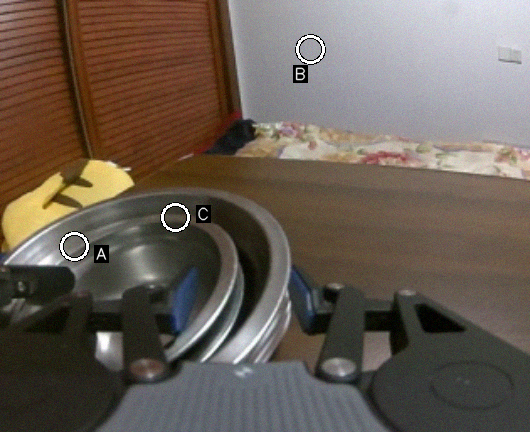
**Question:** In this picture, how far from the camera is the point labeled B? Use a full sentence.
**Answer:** The point labeled B has a depth from the camera of 197.4 centimetres.

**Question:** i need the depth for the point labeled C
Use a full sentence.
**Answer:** The camera sees the point labeled C at a depth of 20.3 centimetres.

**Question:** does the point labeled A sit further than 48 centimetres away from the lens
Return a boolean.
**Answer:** false

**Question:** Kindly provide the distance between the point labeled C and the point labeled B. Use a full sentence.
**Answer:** The distance of the point labeled C from the point labeled B is about 212.0 centimetres.

